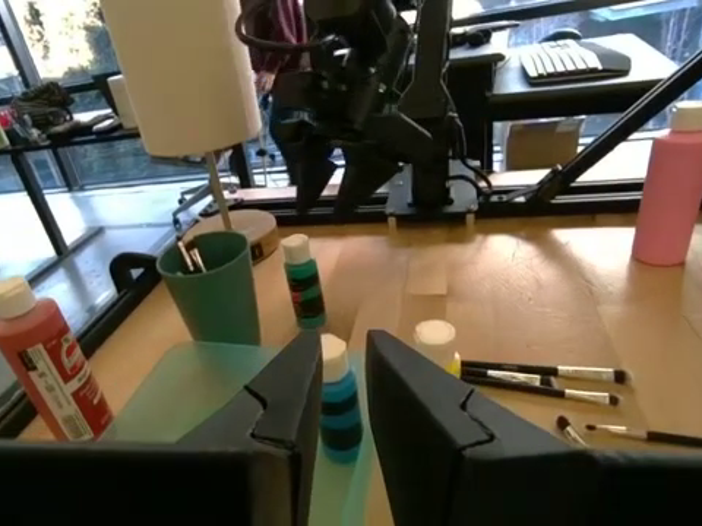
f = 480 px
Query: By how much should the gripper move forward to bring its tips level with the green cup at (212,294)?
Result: Approx. 27.9 cm
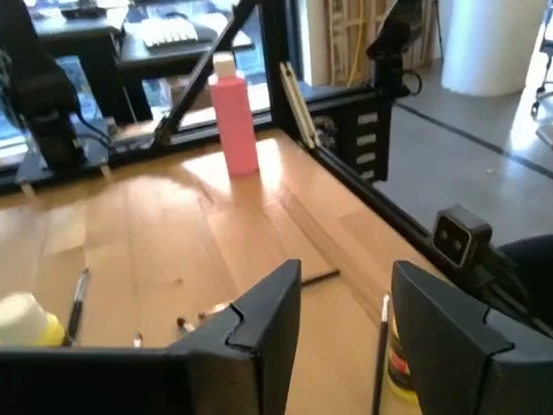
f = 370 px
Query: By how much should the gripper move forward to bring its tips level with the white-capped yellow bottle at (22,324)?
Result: Approx. 9.4 cm
